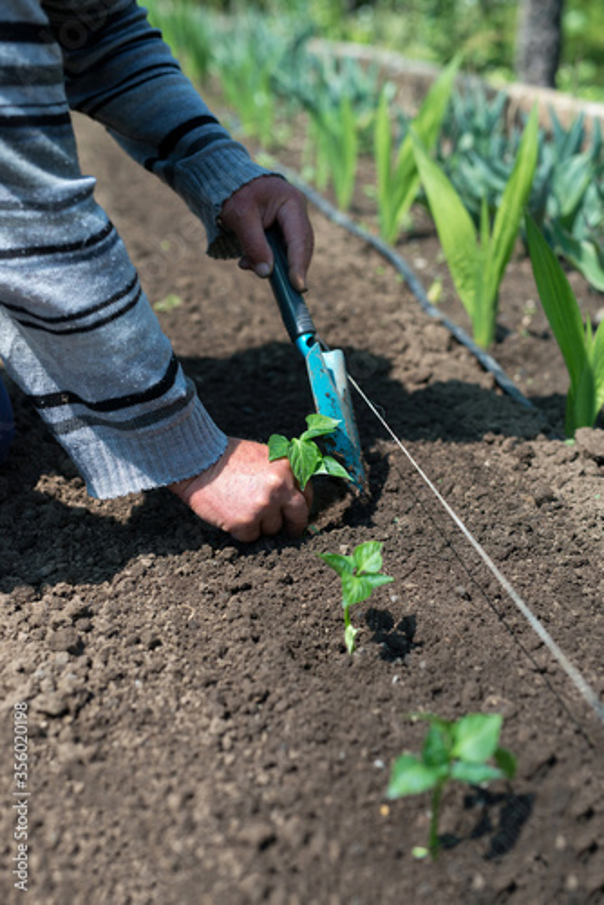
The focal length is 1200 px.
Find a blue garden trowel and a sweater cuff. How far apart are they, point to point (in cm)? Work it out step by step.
Blue garden trowel: at (319, 364), depth ≈ 101.4 cm
Sweater cuff: at (147, 455), depth ≈ 96.5 cm
Offset across the image ≈ 15.8 cm
Depth offset = 101.4 − 96.5 = 4.9 cm
Distance = √(offset across the image² + depth offset²) = √(15.8² + 4.9²) = 16.5 cm
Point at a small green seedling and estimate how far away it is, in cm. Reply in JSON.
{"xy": [451, 762], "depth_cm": 80.7}
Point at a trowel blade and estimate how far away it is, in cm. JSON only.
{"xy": [337, 408], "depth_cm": 101.2}
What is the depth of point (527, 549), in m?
1.014
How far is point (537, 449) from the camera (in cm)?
114.1
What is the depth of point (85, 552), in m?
1.028
